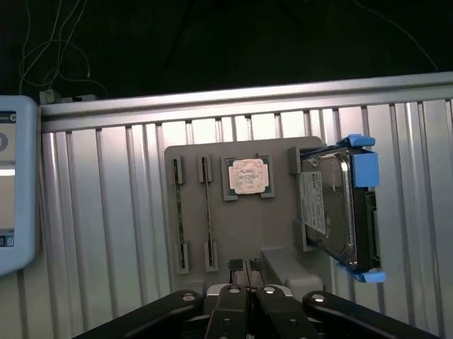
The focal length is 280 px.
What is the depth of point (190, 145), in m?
0.365
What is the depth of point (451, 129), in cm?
38.2
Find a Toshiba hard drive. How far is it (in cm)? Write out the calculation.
Location: (338, 207)
Opposite edges: (333, 148), (342, 263)
Span in pixels = sqrt((342 - 333)^2 + (263 - 148)^2) = 115 px
Actual span: about 10.2 cm
Depth = focal length * actual span / span in pixels = 280 * 10.2 / 115 = 24.8 cm
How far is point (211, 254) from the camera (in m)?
0.346
